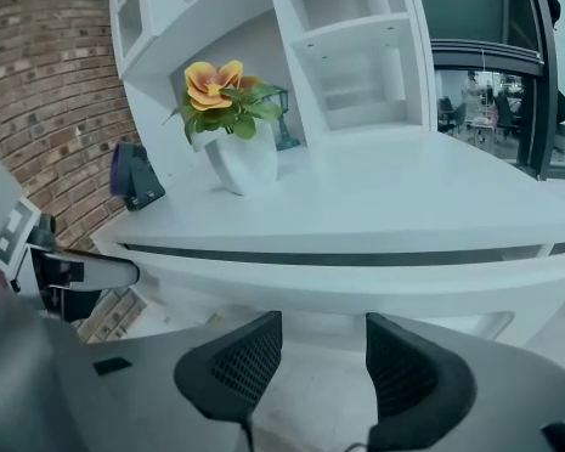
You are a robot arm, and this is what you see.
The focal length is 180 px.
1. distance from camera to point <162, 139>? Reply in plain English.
Roughly 75.6 cm.
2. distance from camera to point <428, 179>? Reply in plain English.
Roughly 11.6 cm.
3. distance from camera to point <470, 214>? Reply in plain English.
Roughly 6.9 cm.
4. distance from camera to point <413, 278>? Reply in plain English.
Roughly 8.6 cm.
